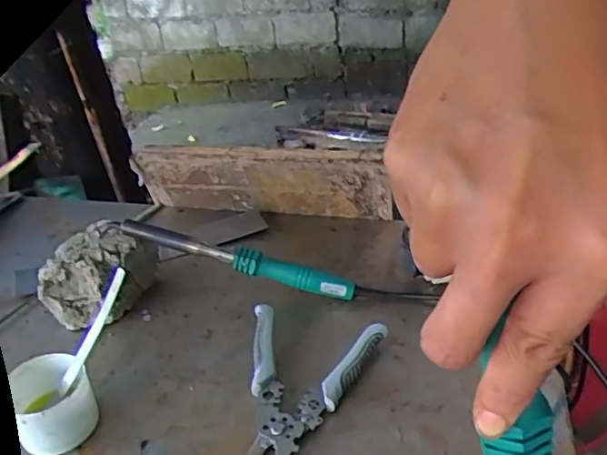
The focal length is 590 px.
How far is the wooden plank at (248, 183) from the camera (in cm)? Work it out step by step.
Endpoints: (140, 170), (389, 185)
True span ≈ 31.2 cm
Apparent span = sqrt((389 - 140)^2 + (185 - 170)^2) = 249 px
Depth = focal length * true span / apparent span = 590 * 31.2 / 249 = 73.9 cm
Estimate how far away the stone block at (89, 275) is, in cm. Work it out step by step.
Endpoints: (141, 238), (64, 327)
True span ≈ 12.2 cm
Apparent span = sqrt((141 - 64)^2 + (327 - 238)^2) = 118 px
Depth = focal length * true span / apparent span = 590 * 12.2 / 118 = 61.0 cm
